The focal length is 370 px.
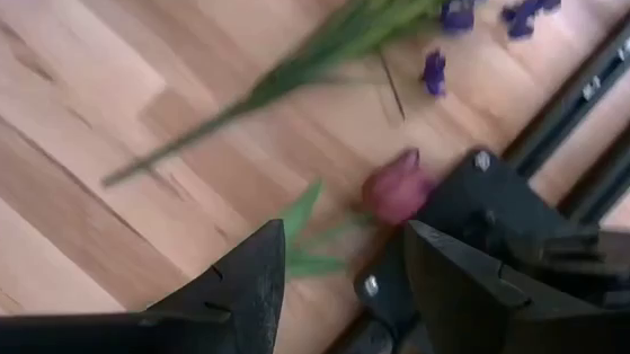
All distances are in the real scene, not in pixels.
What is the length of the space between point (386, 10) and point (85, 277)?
0.870ft

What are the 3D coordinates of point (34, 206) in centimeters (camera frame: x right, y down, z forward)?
(-18.9, 2.0, 24.4)

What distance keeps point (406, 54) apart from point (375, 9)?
4.2cm

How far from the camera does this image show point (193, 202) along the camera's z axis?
249 mm

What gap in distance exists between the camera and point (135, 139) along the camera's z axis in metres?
0.25

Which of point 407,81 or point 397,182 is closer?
point 397,182

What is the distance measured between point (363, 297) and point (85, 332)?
0.716 ft

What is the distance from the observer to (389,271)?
238mm

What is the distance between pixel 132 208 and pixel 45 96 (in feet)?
0.31

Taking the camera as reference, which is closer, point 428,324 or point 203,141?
point 428,324

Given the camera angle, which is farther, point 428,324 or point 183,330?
point 428,324

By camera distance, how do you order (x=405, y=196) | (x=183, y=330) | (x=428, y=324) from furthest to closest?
(x=405, y=196) → (x=428, y=324) → (x=183, y=330)

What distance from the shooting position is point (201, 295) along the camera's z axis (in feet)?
0.21

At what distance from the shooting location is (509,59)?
0.843ft

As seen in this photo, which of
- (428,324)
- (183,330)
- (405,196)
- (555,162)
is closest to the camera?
(183,330)

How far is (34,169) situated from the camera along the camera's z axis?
243 mm

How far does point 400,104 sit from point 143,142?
0.585 feet

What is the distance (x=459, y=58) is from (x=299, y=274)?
0.19 meters

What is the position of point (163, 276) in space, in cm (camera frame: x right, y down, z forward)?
(-10.3, 6.8, 25.0)

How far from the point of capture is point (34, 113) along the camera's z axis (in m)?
0.24

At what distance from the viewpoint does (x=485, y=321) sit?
0.215ft

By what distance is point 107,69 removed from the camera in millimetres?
244

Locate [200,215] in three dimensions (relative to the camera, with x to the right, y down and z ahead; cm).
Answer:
(-7.8, 2.6, 25.0)
